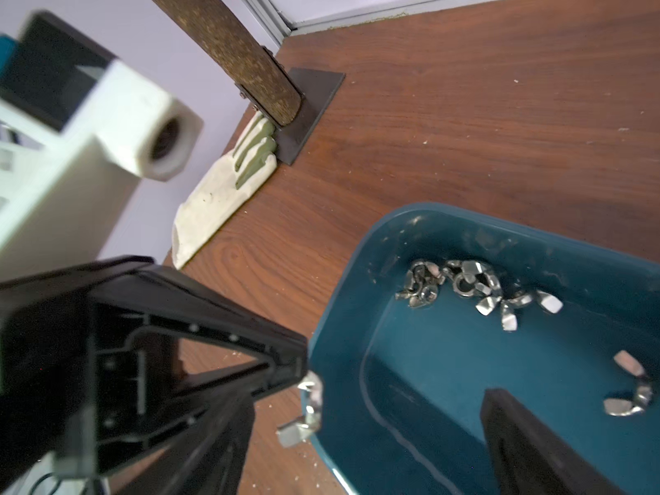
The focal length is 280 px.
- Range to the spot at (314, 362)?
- 19.6 cm
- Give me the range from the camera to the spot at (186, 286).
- 12.3 cm
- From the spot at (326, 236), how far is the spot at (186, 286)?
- 20.8 cm
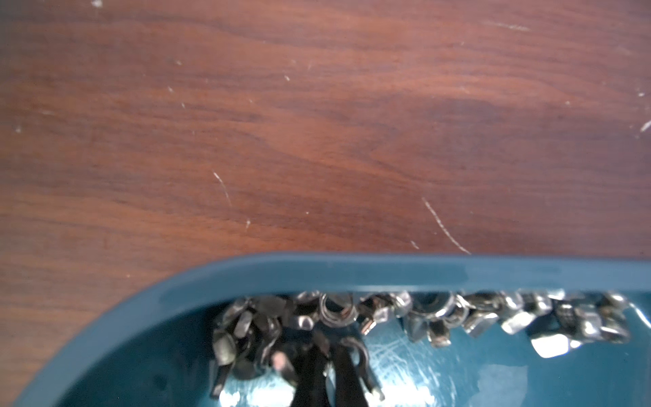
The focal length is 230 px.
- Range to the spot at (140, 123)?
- 9.1 cm
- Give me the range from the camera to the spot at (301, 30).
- 9.6 cm
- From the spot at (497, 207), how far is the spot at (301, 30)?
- 11.6 cm
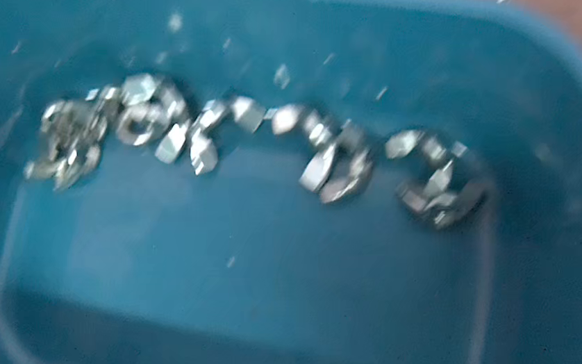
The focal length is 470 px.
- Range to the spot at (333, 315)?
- 20.7 cm
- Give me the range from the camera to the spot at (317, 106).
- 22.5 cm
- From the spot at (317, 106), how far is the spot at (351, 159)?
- 2.7 cm
